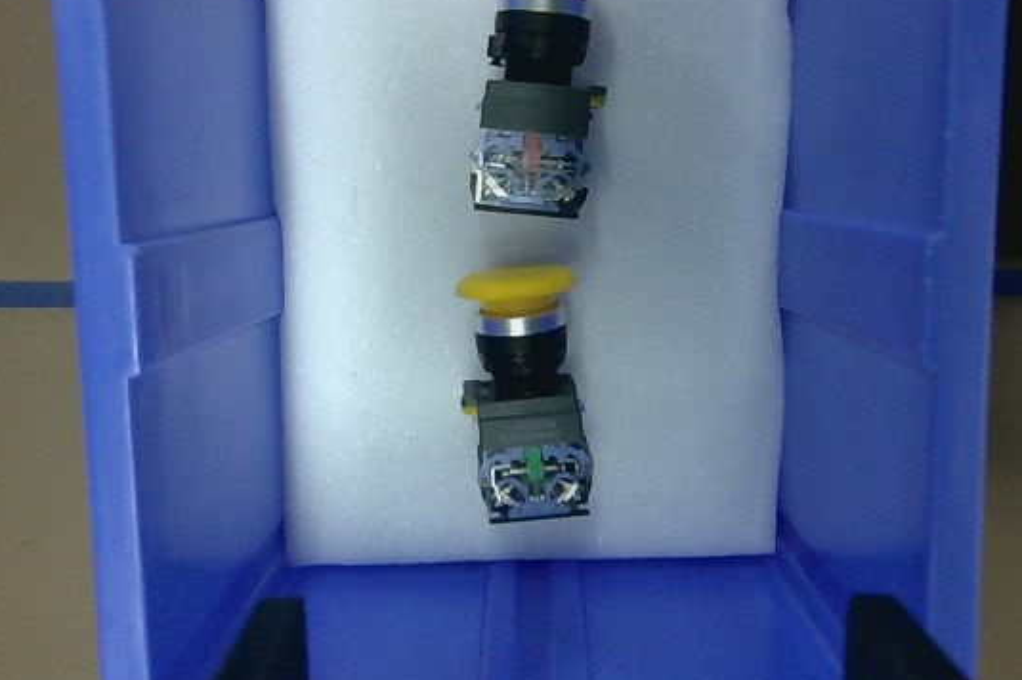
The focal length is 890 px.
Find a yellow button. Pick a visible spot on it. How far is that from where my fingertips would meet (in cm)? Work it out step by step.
Where the fingertips would meet: at (583, 613), depth ≈ 16.0 cm
Yellow button: at (507, 291), depth ≈ 27.2 cm
Forward = object depth - fingertip depth = 27.2 - 16.0 = 11.2 cm
Right of the fingertips ≈ -1.5 cm
Down from the fingertips ≈ -5.9 cm
Straight-line distance = √(forward² + right² + down²) = √(11.2² + (-1.5)² + (-5.9)²) = 12.7 cm
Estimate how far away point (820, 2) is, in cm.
26.4
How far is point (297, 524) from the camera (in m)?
0.31
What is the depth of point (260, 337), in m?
0.28
